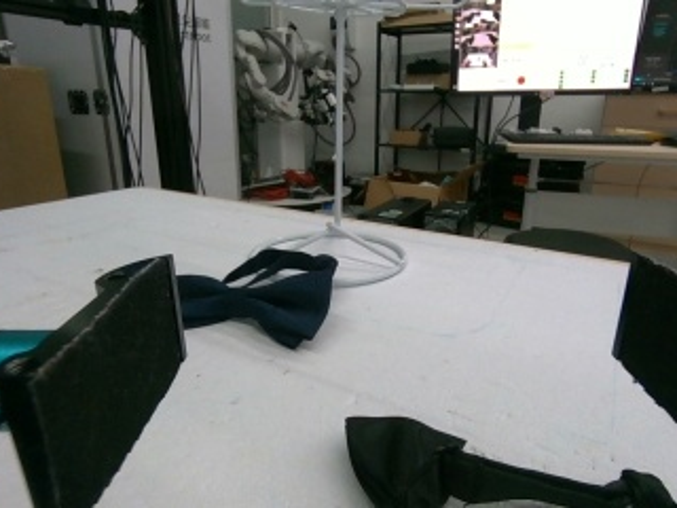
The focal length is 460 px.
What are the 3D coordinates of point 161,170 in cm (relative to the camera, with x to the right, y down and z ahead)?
(-58.1, -27.6, 152.6)

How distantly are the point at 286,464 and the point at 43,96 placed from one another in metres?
2.162

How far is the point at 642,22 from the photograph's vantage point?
1465 millimetres

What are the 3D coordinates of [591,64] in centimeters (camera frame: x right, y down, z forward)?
(86.3, -64.6, 153.8)

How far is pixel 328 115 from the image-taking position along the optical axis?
10.537ft

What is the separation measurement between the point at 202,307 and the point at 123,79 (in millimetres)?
1558

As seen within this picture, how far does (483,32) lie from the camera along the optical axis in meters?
1.600

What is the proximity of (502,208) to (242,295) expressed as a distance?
2723 mm

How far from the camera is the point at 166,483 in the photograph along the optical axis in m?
0.170

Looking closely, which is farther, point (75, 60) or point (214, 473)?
point (75, 60)

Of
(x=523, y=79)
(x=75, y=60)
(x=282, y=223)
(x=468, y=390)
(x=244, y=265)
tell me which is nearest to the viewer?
(x=468, y=390)

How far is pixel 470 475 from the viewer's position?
0.153 m

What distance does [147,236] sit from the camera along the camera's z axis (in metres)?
0.473

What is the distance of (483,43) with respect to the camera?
1612 mm

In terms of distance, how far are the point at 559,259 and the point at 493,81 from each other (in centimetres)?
144.1

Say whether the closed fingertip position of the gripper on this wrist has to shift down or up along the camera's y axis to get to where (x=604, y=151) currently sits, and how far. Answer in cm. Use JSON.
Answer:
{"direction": "up", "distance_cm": 29.5}

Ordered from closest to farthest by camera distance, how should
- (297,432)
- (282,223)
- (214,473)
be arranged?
(214,473), (297,432), (282,223)

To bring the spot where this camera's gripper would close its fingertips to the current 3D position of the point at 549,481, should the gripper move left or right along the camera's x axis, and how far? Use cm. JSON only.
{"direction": "right", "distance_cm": 5.8}

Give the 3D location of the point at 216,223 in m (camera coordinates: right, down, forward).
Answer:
(-0.136, -0.034, 0.519)

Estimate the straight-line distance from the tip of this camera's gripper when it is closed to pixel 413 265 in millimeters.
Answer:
280

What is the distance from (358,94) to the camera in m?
3.503

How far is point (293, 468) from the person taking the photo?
0.577ft

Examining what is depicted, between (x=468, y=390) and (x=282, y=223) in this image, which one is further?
(x=282, y=223)

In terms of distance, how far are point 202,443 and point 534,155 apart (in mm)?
1376

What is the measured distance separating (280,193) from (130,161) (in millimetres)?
1779

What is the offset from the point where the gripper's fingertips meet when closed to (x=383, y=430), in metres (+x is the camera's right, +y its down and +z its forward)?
(0.006, 0.063, 0.068)

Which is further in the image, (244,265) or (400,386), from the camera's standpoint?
(244,265)
